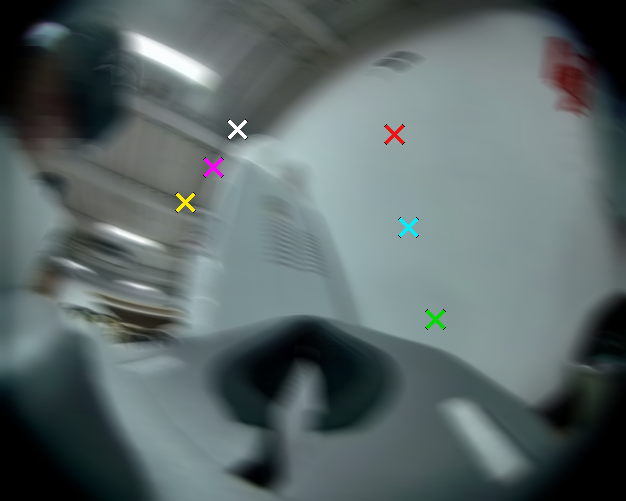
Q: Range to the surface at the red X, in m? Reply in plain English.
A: Depth: 0.363 m.
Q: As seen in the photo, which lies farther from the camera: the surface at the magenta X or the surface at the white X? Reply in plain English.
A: I'd go with the surface at the magenta X.
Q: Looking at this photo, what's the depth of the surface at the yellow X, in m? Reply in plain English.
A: Close to 2.338 m.
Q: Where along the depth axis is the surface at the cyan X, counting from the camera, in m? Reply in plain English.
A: Estimated at 0.276 m.
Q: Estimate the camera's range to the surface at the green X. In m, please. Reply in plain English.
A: About 0.192 m.
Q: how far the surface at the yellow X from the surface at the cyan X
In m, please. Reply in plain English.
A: Around 3.436 m.
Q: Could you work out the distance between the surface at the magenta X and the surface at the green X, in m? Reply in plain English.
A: Around 2.949 m, point to point.
